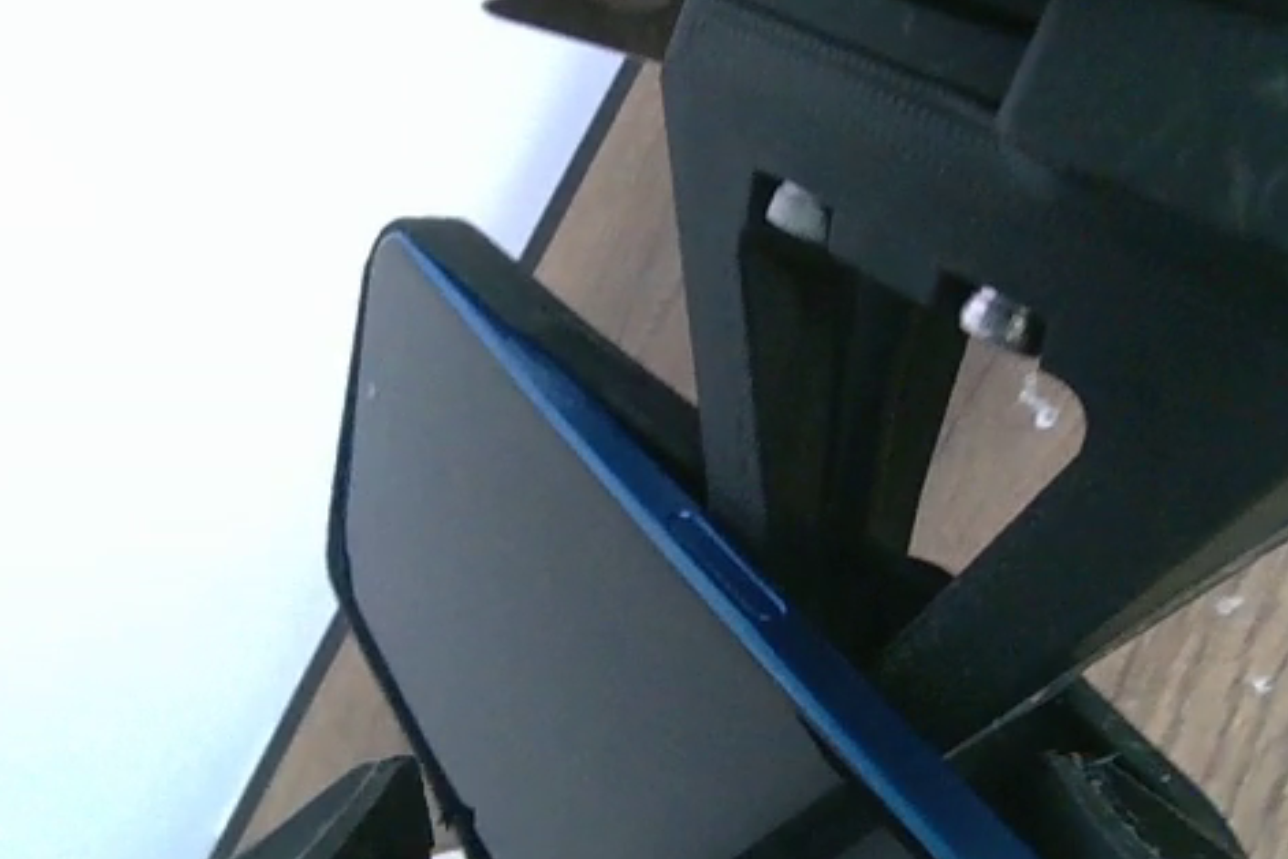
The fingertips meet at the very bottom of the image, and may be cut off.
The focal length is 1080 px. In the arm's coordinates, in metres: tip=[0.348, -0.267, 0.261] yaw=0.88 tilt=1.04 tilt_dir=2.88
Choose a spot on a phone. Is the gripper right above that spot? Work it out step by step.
Phone: at (630, 701)
Spot straight below the gripper: (745, 827)
Offset right in the picture: about -0.017 m
Offset up in the picture: about 0.014 m
Picture right, in the arm's axes = (cos(yaw), sin(yaw)) = (cos(0.88), sin(0.88)) = (0.637, 0.771)
Picture up, in the arm's axes = (-sin(yaw), cos(yaw)) = (-0.771, 0.637)
Move = offset right * picture right + offset up * picture up = -0.017 * (0.637, 0.771) + 0.014 * (-0.771, 0.637) = (-0.022, -0.004) m
Goal = tip + move = (0.348, -0.267) + (-0.022, -0.004) = (0.326, -0.271) m
Length of the move = sqrt((-0.022)^2 + (-0.004)^2) = 0.022 m
Lined up (within 0.02 m)? 0.022 >= 0.02, so no
